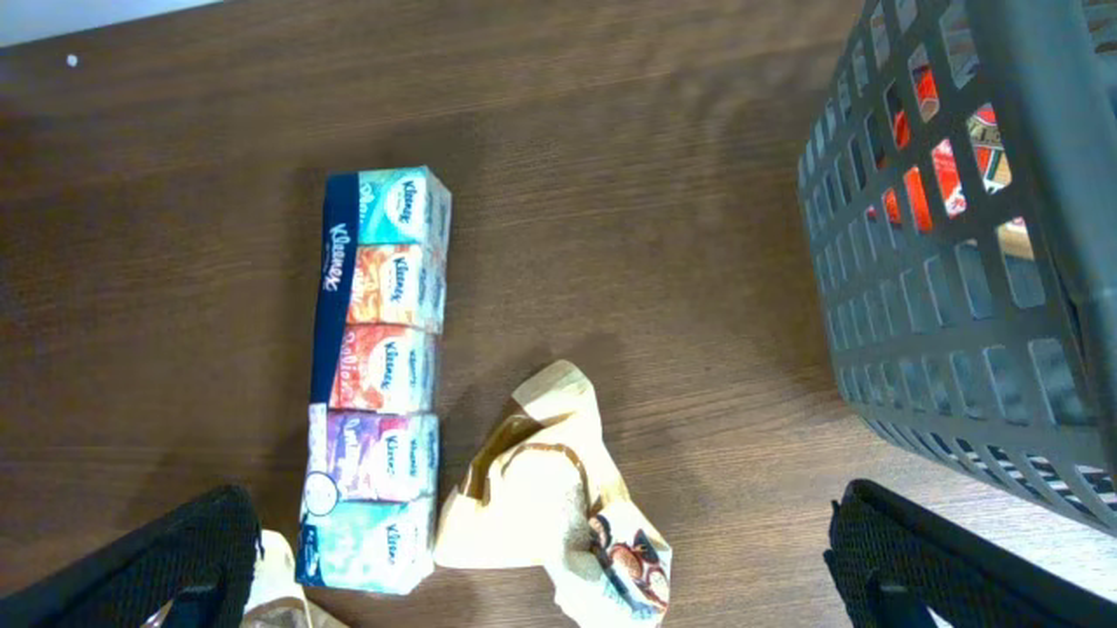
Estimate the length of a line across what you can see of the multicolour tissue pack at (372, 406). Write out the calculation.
Real span ~ 26.1 cm
Edges: (362, 588), (386, 172)
Span in pixels = sqrt((386 - 362)**2 + (588 - 172)**2) = 417 px
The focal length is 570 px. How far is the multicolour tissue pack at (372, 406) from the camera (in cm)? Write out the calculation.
Depth = focal length * real span / span in pixels = 570 * 26.1 / 417 = 35.7 cm
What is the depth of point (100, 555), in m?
0.068
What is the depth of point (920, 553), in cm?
7.4
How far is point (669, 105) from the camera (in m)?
0.430
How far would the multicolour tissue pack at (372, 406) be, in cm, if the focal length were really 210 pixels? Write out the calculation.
Depth = focal length * real span / span in pixels = 210 * 26.1 / 417 = 13.1 cm
